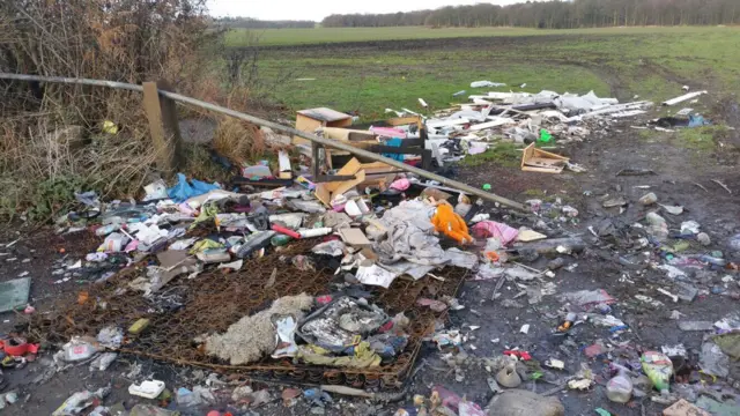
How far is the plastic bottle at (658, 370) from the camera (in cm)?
339.1
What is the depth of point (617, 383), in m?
3.22
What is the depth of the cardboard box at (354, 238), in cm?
503.1
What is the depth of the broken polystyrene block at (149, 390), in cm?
332.2
